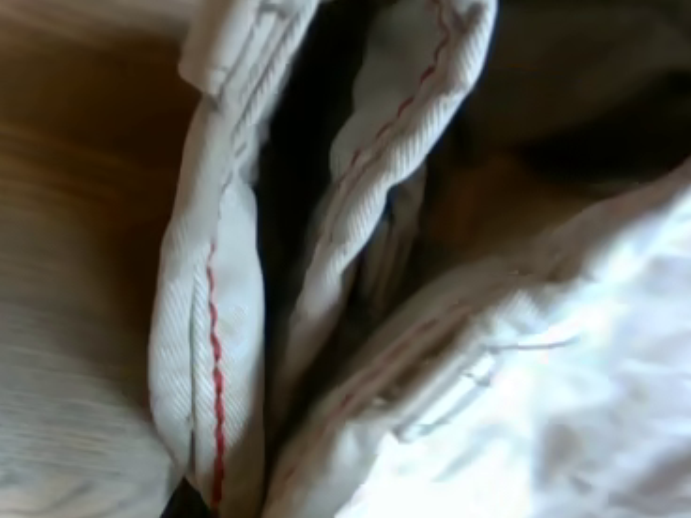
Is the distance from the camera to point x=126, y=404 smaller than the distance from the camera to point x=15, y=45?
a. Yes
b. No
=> b. No
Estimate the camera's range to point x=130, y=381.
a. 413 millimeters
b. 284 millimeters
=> b. 284 millimeters
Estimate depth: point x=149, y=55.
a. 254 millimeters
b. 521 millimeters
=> a. 254 millimeters
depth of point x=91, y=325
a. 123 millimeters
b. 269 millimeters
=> b. 269 millimeters
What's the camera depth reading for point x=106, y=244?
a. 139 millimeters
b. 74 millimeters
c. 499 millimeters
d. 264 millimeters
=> d. 264 millimeters
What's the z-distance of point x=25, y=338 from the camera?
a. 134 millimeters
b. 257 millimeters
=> b. 257 millimeters
